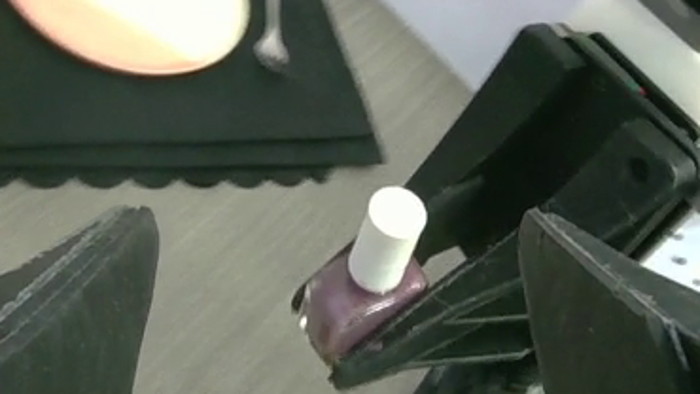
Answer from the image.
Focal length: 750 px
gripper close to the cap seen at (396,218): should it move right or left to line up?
Right.
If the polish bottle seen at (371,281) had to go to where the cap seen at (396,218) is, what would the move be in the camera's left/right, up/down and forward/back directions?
1 cm to the right; 2 cm up; 1 cm back.
